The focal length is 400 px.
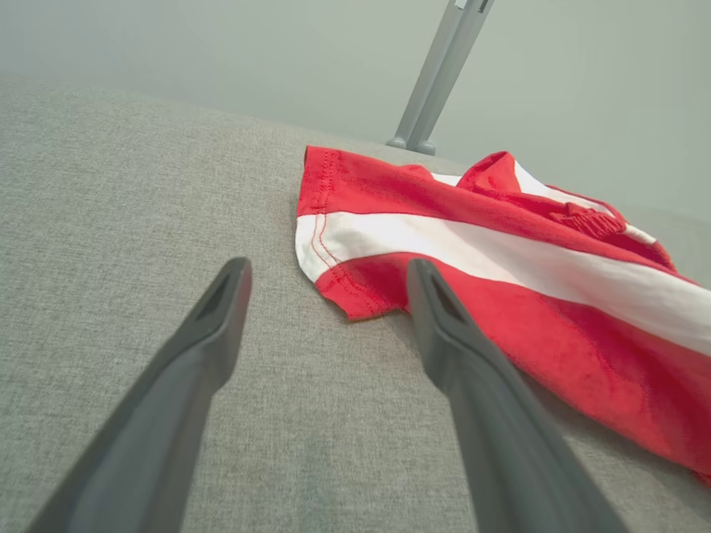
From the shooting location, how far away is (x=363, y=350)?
18.6 cm

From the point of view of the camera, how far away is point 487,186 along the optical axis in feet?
0.87

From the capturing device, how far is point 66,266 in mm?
162

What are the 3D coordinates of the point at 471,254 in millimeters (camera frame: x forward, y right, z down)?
(202, 58, -6)

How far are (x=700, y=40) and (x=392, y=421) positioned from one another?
838 mm

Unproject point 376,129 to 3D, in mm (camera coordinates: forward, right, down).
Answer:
(649, 36, -228)

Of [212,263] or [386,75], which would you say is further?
[386,75]

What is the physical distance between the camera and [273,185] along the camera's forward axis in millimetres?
254

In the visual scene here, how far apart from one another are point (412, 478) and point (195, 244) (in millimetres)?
145

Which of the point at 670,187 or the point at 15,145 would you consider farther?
the point at 670,187

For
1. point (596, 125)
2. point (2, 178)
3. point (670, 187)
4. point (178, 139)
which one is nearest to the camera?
point (2, 178)

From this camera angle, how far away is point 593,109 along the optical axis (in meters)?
0.70

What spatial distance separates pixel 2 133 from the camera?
20.7 centimetres

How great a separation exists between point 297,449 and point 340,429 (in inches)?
0.76

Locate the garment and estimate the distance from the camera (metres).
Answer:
[525,270], 0.196 metres

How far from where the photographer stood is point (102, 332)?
0.15 metres

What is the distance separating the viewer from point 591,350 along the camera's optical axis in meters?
0.19

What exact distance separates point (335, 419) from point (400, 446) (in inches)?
1.10
